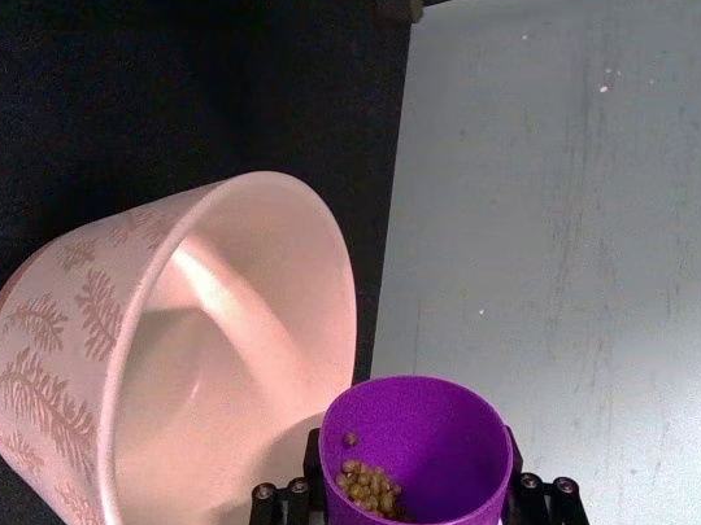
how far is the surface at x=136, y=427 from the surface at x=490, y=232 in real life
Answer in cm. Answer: 59.8 centimetres
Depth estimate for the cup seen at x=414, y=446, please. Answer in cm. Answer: 16.7 centimetres
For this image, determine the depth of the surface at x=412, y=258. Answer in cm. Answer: 76.4 centimetres
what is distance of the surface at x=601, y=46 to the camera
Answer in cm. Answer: 69.1 centimetres
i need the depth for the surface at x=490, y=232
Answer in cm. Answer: 72.2 centimetres
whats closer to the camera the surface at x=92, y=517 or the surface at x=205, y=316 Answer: The surface at x=92, y=517
